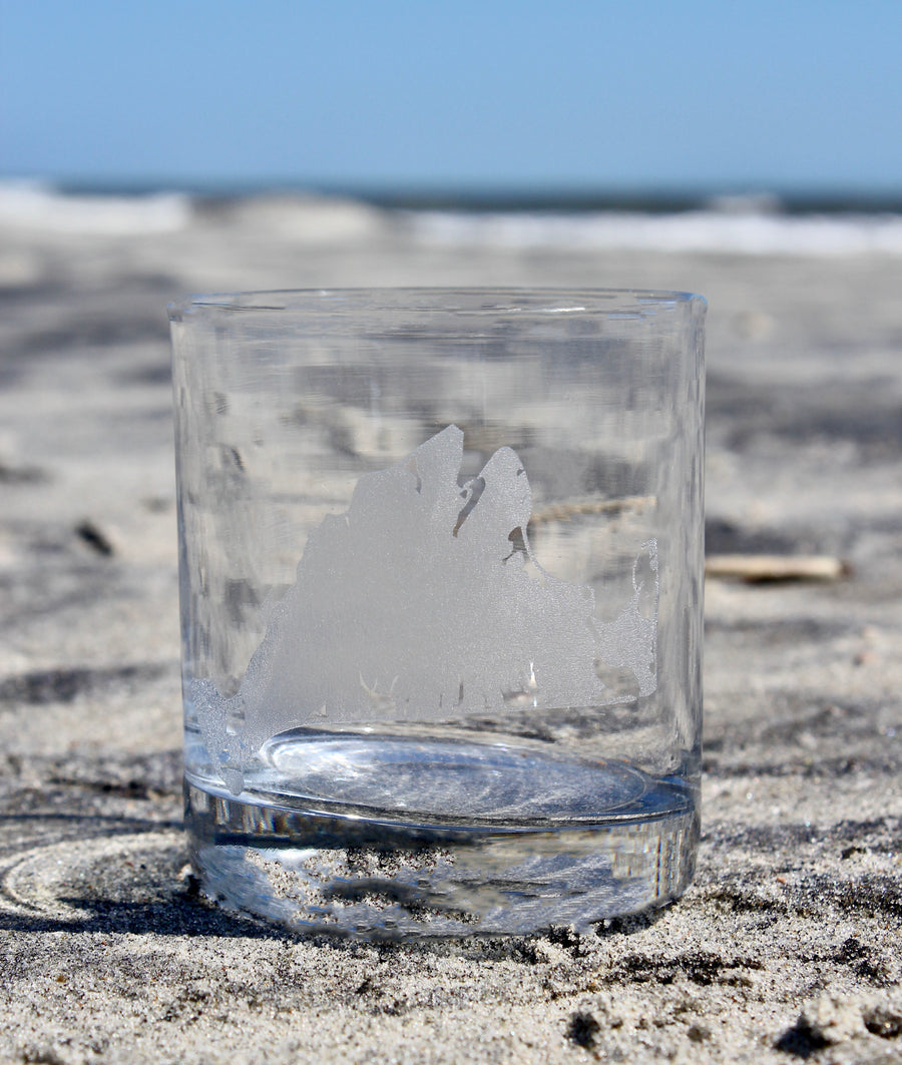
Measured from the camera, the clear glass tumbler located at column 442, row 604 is 30 centimetres away.
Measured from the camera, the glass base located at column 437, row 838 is 30 centimetres away.
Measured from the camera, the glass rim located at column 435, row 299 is 30 centimetres away.
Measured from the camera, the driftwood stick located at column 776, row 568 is 55 centimetres away.
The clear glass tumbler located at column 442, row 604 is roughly 8 centimetres across.
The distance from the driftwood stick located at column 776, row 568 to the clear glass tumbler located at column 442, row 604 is 26 centimetres.
